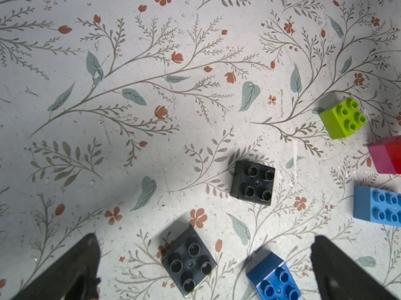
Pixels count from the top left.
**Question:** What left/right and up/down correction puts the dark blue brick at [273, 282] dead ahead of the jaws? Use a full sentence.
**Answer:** Aiming the tool tip at the dark blue brick at [273, 282] without moving forward requires 2.0 inches to the right and 3.7 inches down.

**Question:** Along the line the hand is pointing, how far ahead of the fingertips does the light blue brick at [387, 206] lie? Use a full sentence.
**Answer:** For the fingertips to be even with the light blue brick at [387, 206], the arm must advance 3.6 inches.

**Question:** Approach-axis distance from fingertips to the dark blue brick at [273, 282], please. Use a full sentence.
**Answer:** Measured along the approach axis, the fingertips are short of the dark blue brick at [273, 282] by 1.4 inches.

